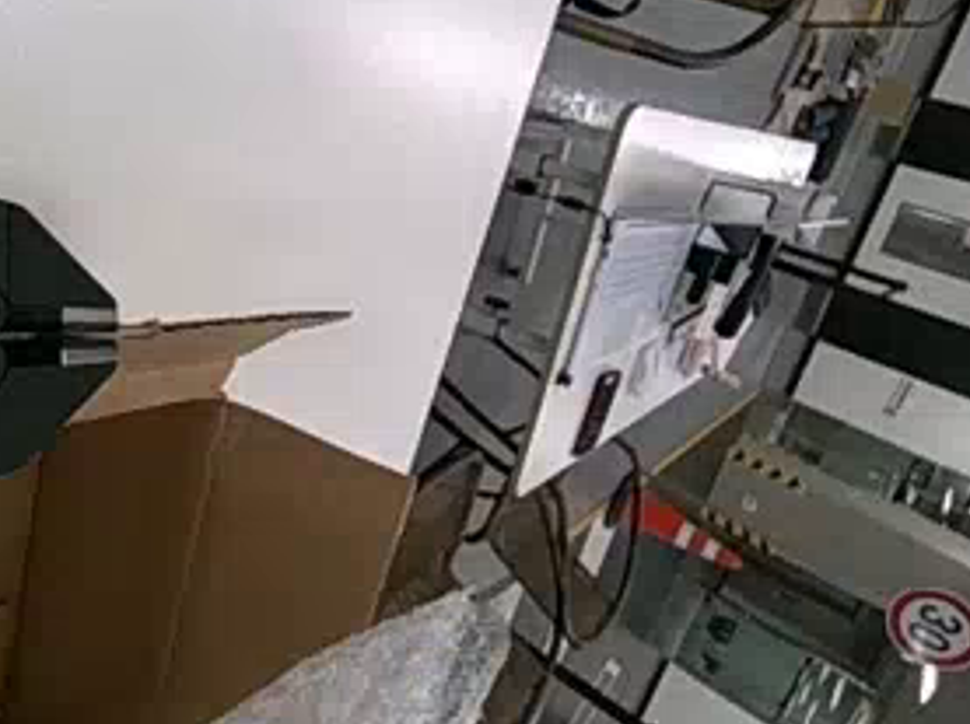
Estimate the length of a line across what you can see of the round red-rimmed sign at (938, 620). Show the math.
Real size ≈ 42.7 cm
Opposite edges: (938, 592), (938, 669)
Size in pixels = 669 - 592 = 77 px
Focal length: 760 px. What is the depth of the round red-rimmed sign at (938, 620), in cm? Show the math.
Depth = focal length · real size / size in pixels = 760 · 42.7 / 77 = 421.5 cm
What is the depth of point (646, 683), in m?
8.022
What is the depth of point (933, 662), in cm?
402.6
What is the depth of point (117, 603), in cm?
28.8
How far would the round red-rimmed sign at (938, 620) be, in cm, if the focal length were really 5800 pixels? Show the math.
Depth = focal length · real size / size in pixels = 5800 · 42.7 / 77 = 3216.4 cm
